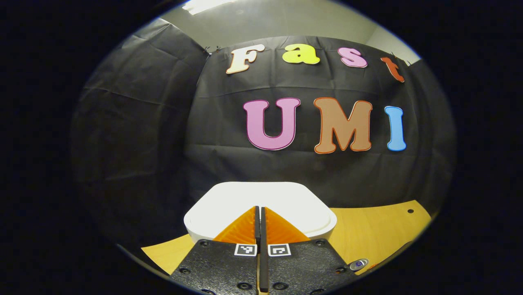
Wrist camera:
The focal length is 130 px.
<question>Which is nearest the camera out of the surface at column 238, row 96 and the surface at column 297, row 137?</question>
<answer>Closer: the surface at column 297, row 137</answer>
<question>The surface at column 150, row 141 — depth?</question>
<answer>46.6 cm from the camera.</answer>
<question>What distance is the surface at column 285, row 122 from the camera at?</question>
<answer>61.1 cm, roughly.</answer>
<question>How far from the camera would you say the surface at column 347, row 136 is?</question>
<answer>The surface at column 347, row 136 sits about 51.4 cm away.</answer>
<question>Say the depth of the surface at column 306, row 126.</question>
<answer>That's 58.0 cm.</answer>
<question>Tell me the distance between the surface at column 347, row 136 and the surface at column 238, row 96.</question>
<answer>roughly 63.4 cm</answer>
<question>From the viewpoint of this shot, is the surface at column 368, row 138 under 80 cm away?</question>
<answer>yes</answer>
